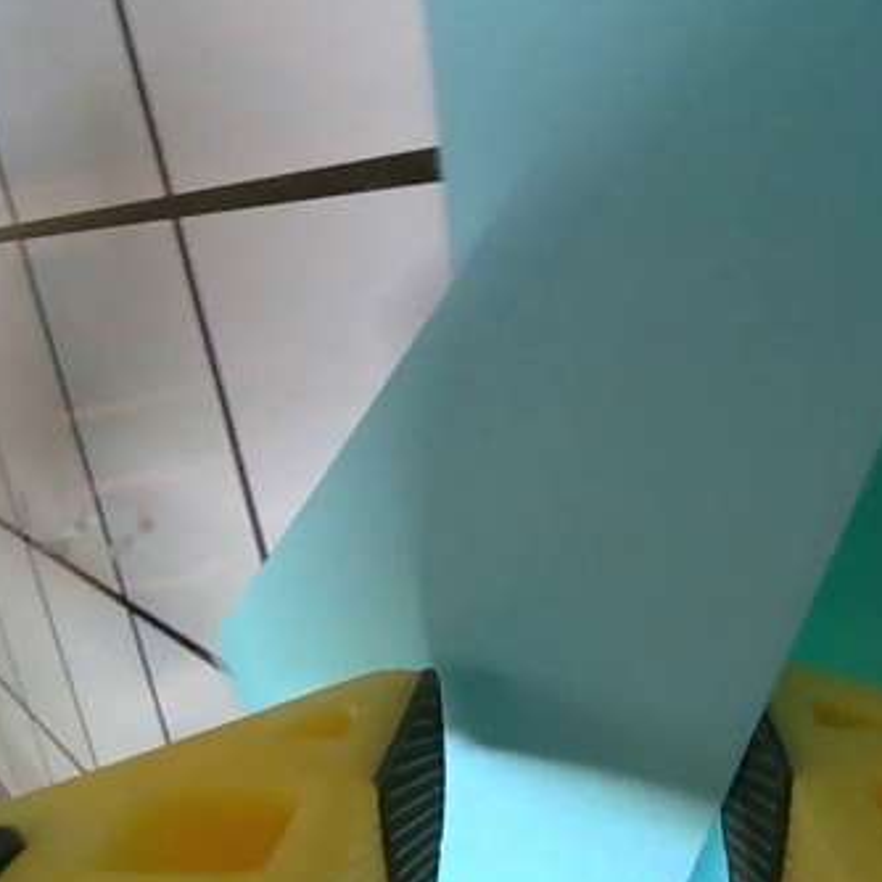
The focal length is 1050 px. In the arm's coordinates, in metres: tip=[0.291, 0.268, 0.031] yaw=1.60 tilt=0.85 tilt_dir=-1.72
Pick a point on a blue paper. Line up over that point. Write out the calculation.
Blue paper: at (603, 468)
Where the gripper would land: (582, 718)
Gap right in the picture ≈ 0.002 m
Gap up in the picture ≈ 0.025 m
Picture right, in the arm's axes = (cos(yaw), sin(yaw)) = (cos(1.60), sin(1.60)) = (-0.029, 1.000)
Picture up, in the arm's axes = (-sin(yaw), cos(yaw)) = (-1.000, -0.029)
Move = gap right · picture right + gap up · picture up = 0.002 · (-0.029, 1.000) + 0.025 · (-1.000, -0.029) = (-0.025, 0.001) m
Target = tip + move = (0.291, 0.268) + (-0.025, 0.001) = (0.266, 0.269) m
Length of the move = √((-0.025)² + 0.001²) = 0.025 m
Lined up already (within 0.02 m)? 0.025 ≥ 0.02, so no
